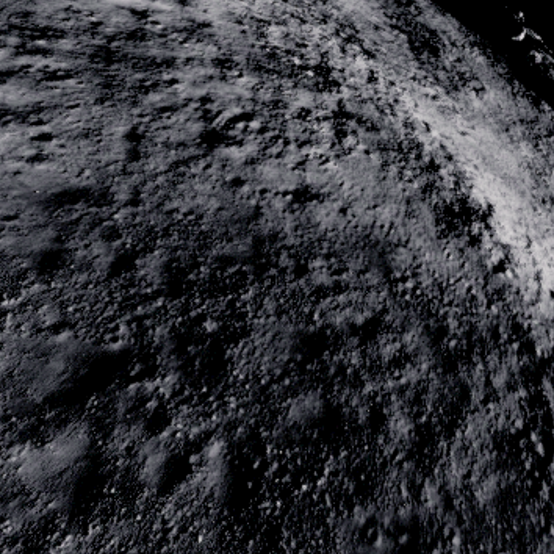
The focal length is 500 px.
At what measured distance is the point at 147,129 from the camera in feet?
44.5

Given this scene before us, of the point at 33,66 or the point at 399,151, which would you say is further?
the point at 399,151

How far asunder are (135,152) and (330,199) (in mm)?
5762

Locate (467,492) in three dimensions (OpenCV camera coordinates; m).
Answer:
(3.87, 4.33, 9.75)

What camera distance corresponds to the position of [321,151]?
17417 millimetres

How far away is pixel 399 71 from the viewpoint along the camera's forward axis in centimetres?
3786

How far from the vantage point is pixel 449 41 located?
62525 mm

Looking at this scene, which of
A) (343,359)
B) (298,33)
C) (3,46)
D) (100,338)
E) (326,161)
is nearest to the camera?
(100,338)

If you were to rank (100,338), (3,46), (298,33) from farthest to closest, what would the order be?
1. (298,33)
2. (3,46)
3. (100,338)

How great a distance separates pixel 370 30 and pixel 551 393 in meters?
39.4

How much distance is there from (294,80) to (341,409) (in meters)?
15.3

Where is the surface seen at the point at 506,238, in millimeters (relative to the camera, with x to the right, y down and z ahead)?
(10674, -1797, 21746)

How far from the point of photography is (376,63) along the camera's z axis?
3432 cm

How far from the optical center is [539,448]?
38.2 feet

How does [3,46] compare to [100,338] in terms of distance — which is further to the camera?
[3,46]

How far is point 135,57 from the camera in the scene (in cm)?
1563

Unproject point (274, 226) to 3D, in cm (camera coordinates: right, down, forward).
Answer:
(3, -135, 1319)

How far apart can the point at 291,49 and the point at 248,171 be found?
12.1 meters

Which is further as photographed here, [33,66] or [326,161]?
[326,161]

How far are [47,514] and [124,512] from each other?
91 centimetres

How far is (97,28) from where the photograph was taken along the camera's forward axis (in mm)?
15646

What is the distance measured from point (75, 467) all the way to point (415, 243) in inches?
471

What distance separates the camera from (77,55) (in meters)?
14.3
